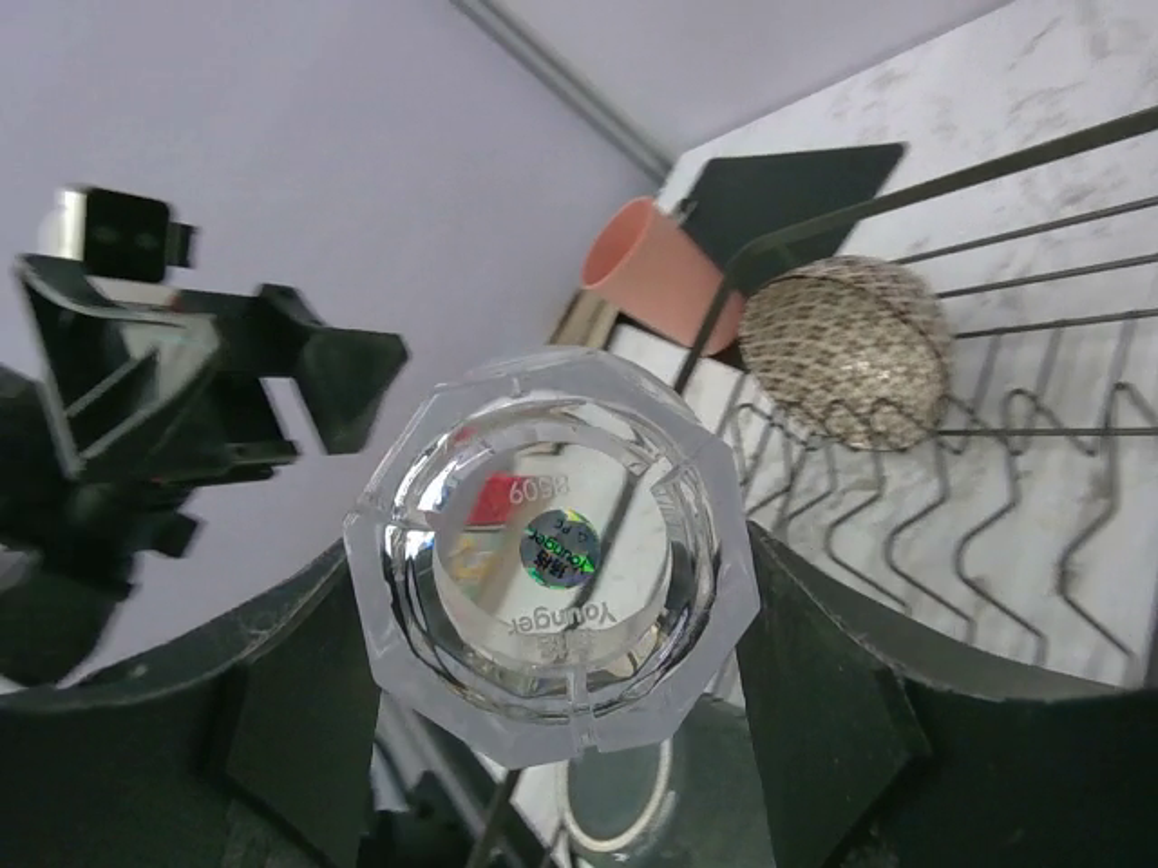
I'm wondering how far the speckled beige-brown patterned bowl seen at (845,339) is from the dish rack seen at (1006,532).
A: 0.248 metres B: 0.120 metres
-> B
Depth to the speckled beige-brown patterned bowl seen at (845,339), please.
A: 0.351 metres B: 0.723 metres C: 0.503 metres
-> A
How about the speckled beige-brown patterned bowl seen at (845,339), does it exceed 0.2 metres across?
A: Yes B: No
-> B
